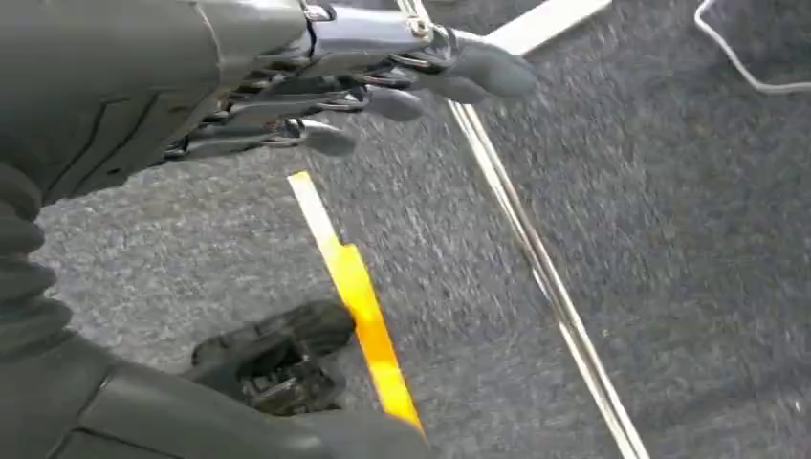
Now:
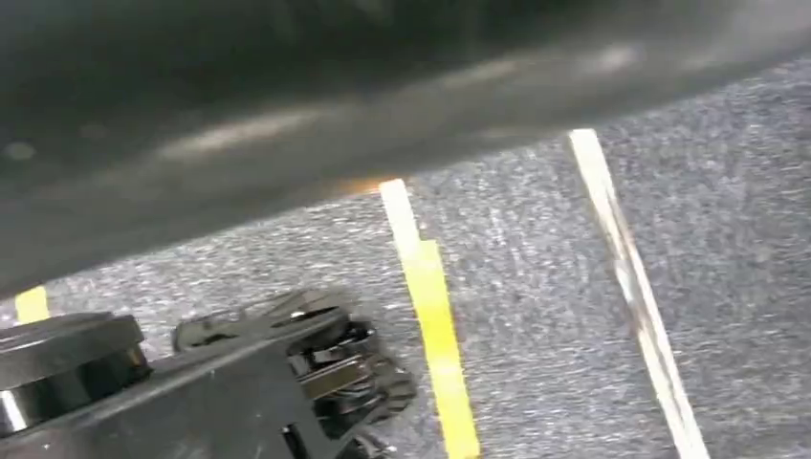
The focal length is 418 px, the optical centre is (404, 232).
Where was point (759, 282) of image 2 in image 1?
[672, 257]
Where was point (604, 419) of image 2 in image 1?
[547, 403]
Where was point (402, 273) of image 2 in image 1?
[329, 278]
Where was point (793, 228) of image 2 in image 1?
[693, 203]
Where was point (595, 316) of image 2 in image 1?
[522, 304]
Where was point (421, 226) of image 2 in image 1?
[340, 230]
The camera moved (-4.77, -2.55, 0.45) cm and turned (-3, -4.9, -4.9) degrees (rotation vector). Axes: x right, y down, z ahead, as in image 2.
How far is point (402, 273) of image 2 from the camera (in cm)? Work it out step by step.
Same point in image 1: (329, 278)
Lens distortion: small
Corrected for the turn = (329, 278) rotated by (3, 4.9, 4.9) degrees = (363, 251)
Disparity in x = 363 - 402 = -39 px
Pixels from centre = 363 - 404 = -41 px
Depth = (focal length * move right - pixels from centre * move ahead) / disparity = (418 * (-4.77) - (-41) * 0.45) / (-39) = (-1993.86 - (-18.45)) / (-39) = -1975.41 / (-39) = 50.7 cm
